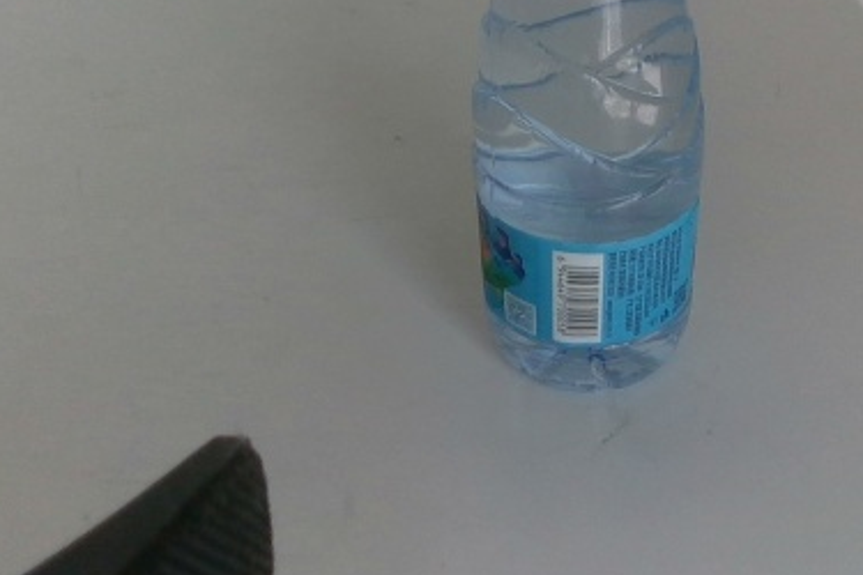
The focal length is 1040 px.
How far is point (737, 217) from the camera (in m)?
0.398
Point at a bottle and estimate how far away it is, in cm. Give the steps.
Position in the image: (585, 100)
Edge pixels: (472, 103), (700, 103)
Span in the image = 700 - 472 = 228 px
True span ~ 6.1 cm
Distance = focal length * true span / span in the image = 1040 * 6.1 / 228 = 27.8 cm
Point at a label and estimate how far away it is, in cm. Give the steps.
Position in the image: (581, 295)
Edge pixels: (484, 276), (692, 274)
Span in the image = sqrt((692 - 484)**2 + (276 - 274)**2) = 208 px
True span ~ 6.0 cm
Distance = focal length * true span / span in the image = 1040 * 6.0 / 208 = 30.0 cm
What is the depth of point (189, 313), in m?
0.352
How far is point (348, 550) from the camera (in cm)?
27.7
